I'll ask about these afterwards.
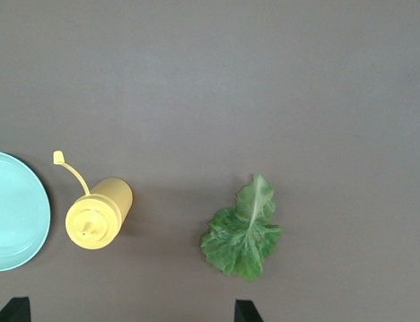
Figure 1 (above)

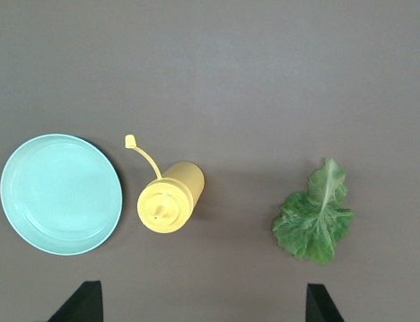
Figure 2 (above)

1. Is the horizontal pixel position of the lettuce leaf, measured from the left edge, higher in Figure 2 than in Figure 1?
Yes.
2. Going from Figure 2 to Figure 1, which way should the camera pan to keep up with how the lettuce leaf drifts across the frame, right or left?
Left.
